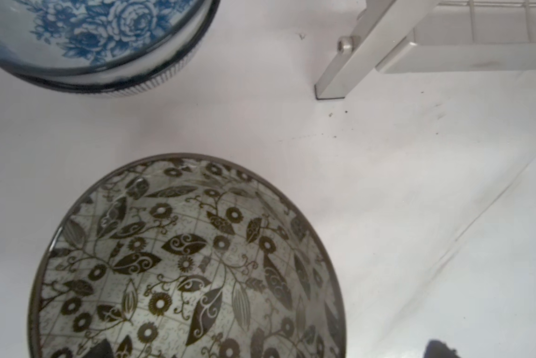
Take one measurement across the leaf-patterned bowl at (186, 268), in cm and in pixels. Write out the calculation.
Physical span ~ 11.4 cm
Opposite edges: (29, 312), (343, 312)
Span in pixels = 343 - 29 = 314 px
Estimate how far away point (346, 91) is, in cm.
19.2
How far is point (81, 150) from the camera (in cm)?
17.7
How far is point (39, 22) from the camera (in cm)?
14.6
